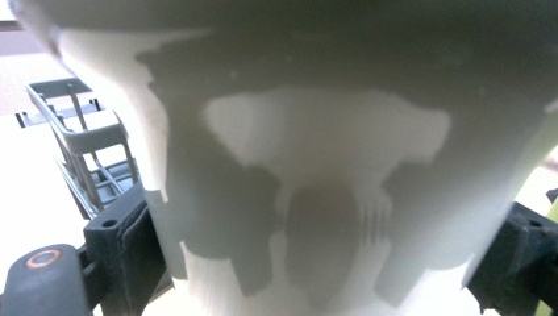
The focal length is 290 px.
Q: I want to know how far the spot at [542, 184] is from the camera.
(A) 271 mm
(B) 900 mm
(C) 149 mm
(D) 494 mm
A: A
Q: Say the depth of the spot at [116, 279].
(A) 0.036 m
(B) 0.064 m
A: B
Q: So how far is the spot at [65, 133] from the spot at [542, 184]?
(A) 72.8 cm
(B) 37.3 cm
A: B
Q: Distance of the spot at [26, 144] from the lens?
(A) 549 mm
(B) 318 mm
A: B
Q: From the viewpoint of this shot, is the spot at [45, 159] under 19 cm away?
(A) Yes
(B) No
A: B
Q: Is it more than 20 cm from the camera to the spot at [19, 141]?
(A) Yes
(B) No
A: A
